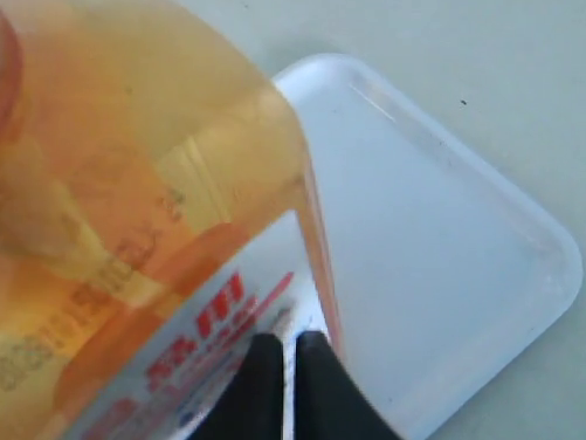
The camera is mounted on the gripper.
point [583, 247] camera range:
0.272 m
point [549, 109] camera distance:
0.310 m
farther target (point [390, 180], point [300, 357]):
point [390, 180]
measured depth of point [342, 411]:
0.085 m
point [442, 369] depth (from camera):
0.252 m
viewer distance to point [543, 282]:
0.265 m
